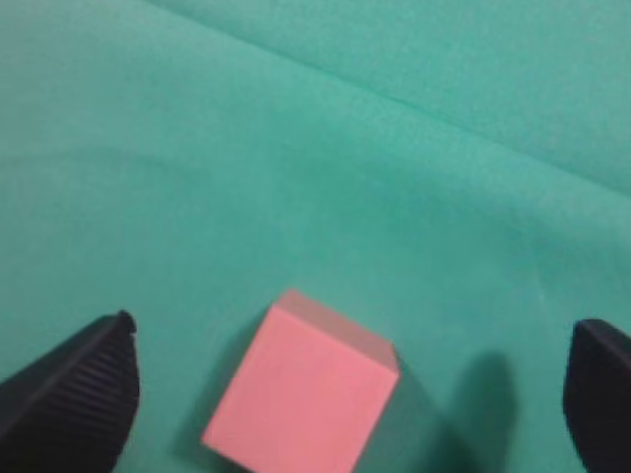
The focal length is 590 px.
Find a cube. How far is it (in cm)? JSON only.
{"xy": [314, 384], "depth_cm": 13.0}
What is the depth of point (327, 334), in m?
0.133
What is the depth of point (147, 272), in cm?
16.2
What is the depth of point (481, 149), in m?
0.162
